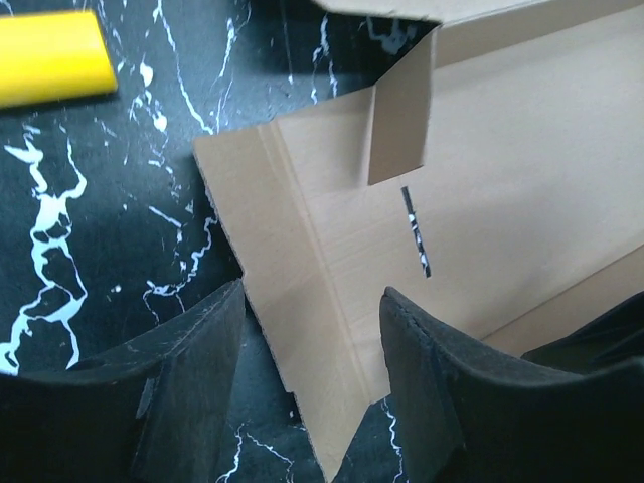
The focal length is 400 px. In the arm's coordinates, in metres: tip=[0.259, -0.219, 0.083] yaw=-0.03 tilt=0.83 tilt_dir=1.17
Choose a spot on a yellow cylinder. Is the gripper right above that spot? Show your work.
Yellow cylinder: pixel (54, 59)
Where the gripper would land: (278, 274)
Offset right in the picture ≈ -0.088 m
Offset up in the picture ≈ 0.088 m
Picture right, in the arm's axes = (cos(yaw), sin(yaw)) = (cos(-0.03), sin(-0.03)) = (1.000, -0.030)
Picture up, in the arm's axes = (-sin(yaw), cos(yaw)) = (0.030, 1.000)
Move = offset right * picture right + offset up * picture up = -0.088 * (1.000, -0.030) + 0.088 * (0.030, 1.000) = (-0.085, 0.091) m
New position = tip + move = (0.259, -0.219) + (-0.085, 0.091) = (0.174, -0.128) m
Distance to move = sqrt((-0.085)^2 + 0.091^2) = 0.125 m
Lined up (within 0.02 m)? 0.125 >= 0.02, so no
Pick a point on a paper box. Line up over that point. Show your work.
Paper box: pixel (515, 105)
Where the gripper would land: (278, 274)
Offset right in the picture ≈ 0.164 m
Offset up in the picture ≈ 0.098 m
Picture right, in the arm's axes = (cos(yaw), sin(yaw)) = (cos(-0.03), sin(-0.03)) = (1.000, -0.030)
Picture up, in the arm's axes = (-sin(yaw), cos(yaw)) = (0.030, 1.000)
Move = offset right * picture right + offset up * picture up = 0.164 * (1.000, -0.030) + 0.098 * (0.030, 1.000) = (0.167, 0.093) m
New position = tip + move = (0.259, -0.219) + (0.167, 0.093) = (0.426, -0.126) m
Distance to move = sqrt(0.167^2 + 0.093^2) = 0.191 m
Lined up before moving (within 0.02 m)? 0.191 >= 0.02, so no
